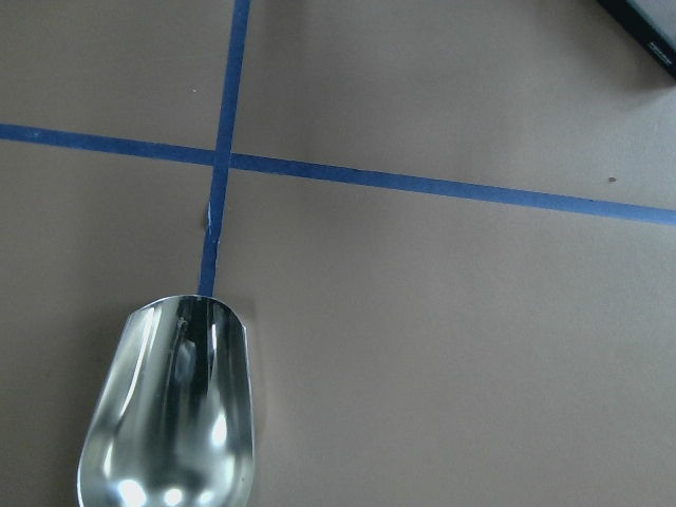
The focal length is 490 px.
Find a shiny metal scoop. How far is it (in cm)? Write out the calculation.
Pixel: (170, 440)
Opposite edges: (98, 401), (250, 401)
Apparent size = 250 − 98 = 152 px
Actual size ≈ 8.9 cm
Depth = focal length × actual size / apparent size = 490 × 8.9 / 152 = 28.7 cm
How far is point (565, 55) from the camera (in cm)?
32.8
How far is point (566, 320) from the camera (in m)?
0.33
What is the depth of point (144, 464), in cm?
28.5
